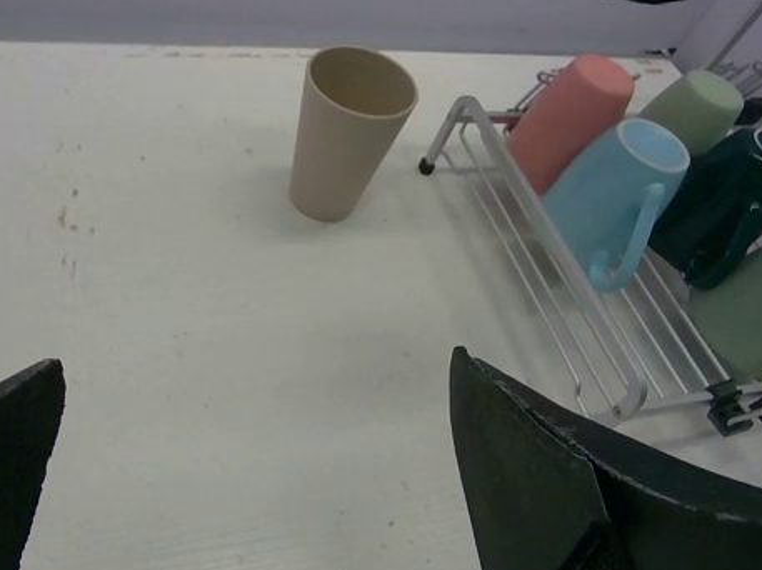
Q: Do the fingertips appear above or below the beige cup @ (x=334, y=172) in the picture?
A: Below.
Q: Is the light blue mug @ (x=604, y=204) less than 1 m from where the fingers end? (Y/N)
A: Y.
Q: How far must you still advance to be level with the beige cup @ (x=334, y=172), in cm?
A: 33.4 cm.
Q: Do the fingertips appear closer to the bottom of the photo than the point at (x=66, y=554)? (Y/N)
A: N.
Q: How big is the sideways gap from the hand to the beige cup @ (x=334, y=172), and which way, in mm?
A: Right by 45 mm.
